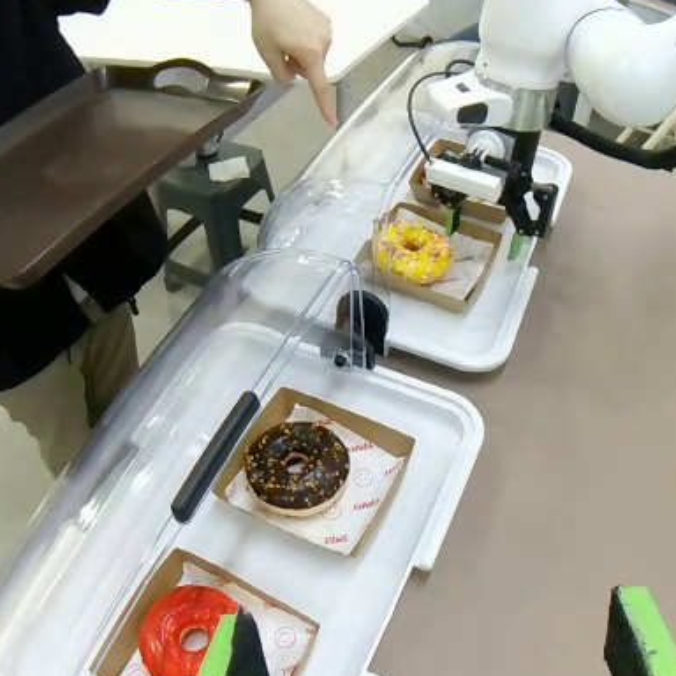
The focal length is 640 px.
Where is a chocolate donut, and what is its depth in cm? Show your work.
Location: (298, 465)
Edges: (245, 469), (349, 469)
Span in pixels = 349 - 245 = 104 px
Actual span ~ 9.3 cm
Distance = focal length * actual span / span in pixels = 640 * 9.3 / 104 = 57.2 cm
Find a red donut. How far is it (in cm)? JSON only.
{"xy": [189, 609], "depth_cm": 48.3}
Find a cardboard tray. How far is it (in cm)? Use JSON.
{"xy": [400, 444], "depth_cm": 59.2}
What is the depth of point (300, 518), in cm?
55.1
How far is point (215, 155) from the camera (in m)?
1.696
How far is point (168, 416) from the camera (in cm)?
51.4
